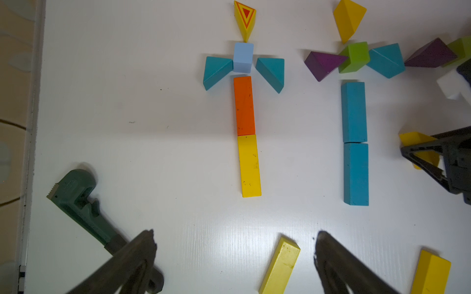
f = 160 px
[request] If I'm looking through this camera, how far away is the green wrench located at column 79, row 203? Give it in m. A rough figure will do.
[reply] approximately 0.25 m
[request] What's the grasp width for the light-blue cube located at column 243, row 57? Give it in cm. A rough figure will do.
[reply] approximately 3 cm
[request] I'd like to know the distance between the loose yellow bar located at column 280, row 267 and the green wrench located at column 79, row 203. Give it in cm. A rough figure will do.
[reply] approximately 32 cm
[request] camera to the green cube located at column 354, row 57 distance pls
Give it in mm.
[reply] approximately 248 mm
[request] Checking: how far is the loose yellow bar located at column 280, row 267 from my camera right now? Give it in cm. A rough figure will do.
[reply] approximately 25 cm
